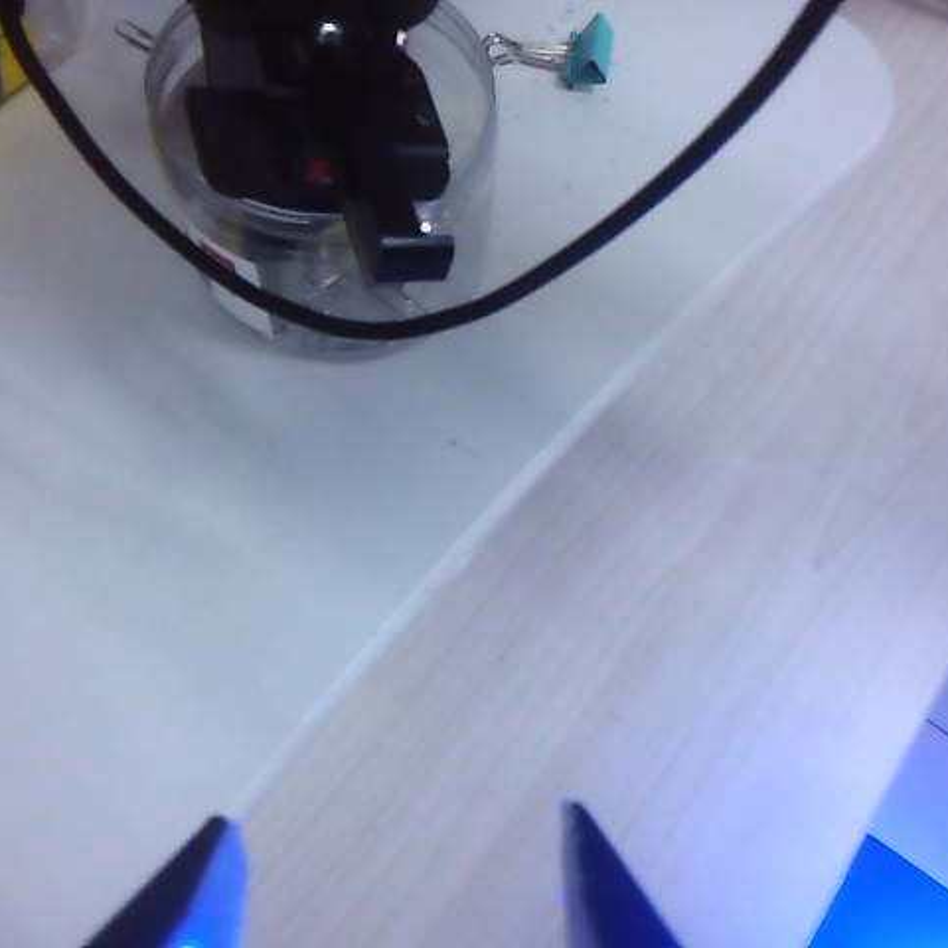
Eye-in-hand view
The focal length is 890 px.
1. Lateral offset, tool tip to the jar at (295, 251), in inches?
1.8 inches to the left
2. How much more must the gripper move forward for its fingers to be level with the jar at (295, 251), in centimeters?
18.0 centimeters
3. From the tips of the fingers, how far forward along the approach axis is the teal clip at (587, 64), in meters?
0.306 meters
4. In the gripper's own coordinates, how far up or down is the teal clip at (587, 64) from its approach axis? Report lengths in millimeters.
51 millimeters up
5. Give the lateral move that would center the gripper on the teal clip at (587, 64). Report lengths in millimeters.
43 millimeters to the right
